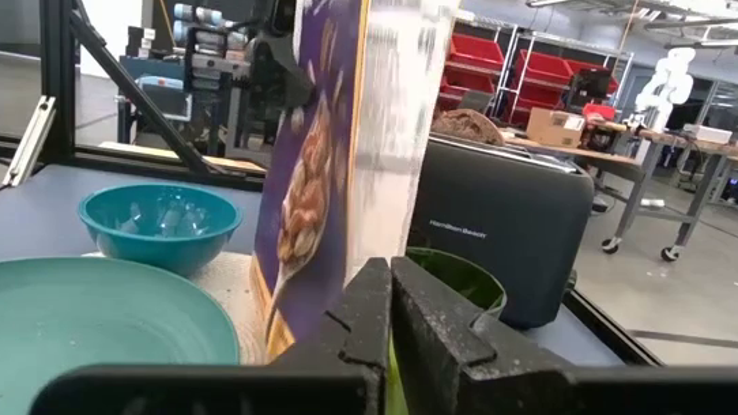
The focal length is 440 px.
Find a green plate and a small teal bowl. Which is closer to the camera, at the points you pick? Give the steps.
Green plate: pixel (17, 320), depth ≈ 32.6 cm
Small teal bowl: pixel (161, 225), depth ≈ 48.2 cm
Depths: 32.6 < 48.2
Closer: green plate
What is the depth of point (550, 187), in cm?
40.6
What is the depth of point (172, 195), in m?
0.497
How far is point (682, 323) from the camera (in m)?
2.417
